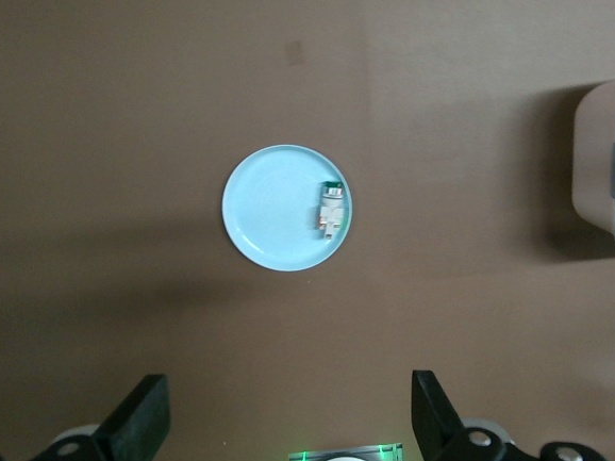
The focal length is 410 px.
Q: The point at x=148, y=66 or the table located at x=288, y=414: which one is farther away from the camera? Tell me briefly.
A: The table located at x=288, y=414 is the more distant one.
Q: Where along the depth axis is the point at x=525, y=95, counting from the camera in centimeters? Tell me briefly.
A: About 56.2 cm from the camera.
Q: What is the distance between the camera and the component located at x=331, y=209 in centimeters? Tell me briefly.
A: The component located at x=331, y=209 sits about 57.6 cm away.
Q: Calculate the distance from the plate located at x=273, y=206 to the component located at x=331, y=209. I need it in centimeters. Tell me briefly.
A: Approximately 8.9 cm.
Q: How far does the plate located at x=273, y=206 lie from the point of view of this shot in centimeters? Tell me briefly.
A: Roughly 60.8 cm.
